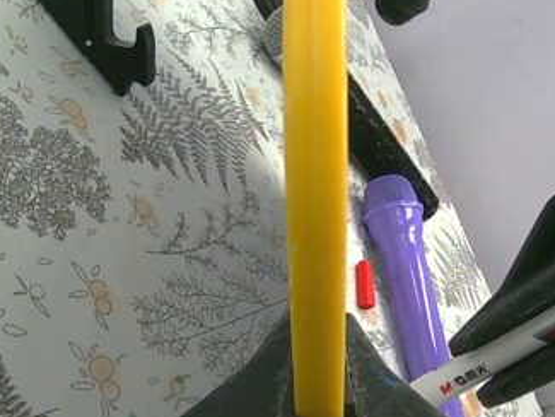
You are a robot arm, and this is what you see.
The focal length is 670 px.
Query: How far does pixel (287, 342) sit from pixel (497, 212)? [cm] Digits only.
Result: 73.8
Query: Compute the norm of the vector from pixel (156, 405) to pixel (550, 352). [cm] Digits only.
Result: 18.3
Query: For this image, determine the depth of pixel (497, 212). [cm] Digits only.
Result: 81.0
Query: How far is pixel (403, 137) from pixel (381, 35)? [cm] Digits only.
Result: 19.9
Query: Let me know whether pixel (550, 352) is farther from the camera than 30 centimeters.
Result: no
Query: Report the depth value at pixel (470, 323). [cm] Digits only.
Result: 18.5
